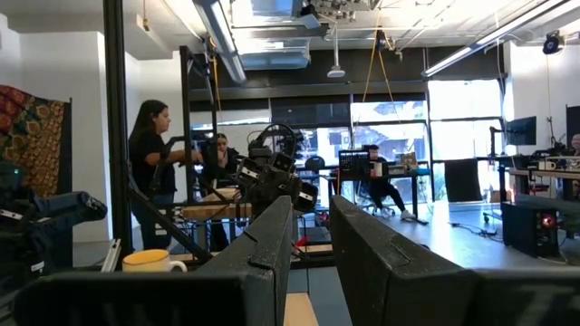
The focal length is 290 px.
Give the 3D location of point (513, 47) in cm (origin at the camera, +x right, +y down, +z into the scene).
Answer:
(282.8, -146.1, 363.4)

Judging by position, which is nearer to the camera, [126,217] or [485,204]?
[126,217]

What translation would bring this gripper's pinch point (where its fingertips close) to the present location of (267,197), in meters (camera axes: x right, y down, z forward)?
(-0.052, 0.050, 0.471)

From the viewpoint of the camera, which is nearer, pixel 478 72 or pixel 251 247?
pixel 251 247

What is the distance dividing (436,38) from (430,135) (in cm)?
124.3

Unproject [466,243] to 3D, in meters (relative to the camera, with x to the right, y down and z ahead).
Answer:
(1.427, 0.640, 2.326)

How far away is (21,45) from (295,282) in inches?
136.79

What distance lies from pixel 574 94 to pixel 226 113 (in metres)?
4.289

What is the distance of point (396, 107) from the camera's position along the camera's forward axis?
3.805 metres

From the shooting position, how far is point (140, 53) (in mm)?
3116

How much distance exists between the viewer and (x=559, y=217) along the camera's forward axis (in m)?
2.053

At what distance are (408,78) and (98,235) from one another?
394.6 centimetres

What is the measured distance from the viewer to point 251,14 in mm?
2879

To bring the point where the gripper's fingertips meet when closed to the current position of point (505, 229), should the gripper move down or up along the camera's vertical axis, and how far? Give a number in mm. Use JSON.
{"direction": "down", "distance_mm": 510}

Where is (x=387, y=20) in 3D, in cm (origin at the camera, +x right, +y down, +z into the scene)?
(114.4, -166.0, 335.9)

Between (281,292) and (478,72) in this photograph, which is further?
(478,72)

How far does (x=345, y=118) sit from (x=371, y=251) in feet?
12.451

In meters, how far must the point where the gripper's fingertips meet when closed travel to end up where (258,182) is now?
0.482

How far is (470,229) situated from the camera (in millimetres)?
2621

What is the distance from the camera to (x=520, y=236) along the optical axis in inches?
86.00

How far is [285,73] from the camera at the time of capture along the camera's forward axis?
12.223ft

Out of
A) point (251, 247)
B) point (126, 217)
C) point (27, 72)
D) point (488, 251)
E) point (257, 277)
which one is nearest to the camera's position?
point (257, 277)

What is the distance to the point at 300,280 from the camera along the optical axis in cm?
63.2

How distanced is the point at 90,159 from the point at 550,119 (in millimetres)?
5135

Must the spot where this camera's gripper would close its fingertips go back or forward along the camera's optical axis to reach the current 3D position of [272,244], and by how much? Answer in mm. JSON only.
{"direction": "back", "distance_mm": 42}

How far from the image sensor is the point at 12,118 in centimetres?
189.7

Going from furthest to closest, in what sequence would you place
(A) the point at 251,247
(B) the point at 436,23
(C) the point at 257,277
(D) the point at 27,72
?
(B) the point at 436,23, (D) the point at 27,72, (A) the point at 251,247, (C) the point at 257,277
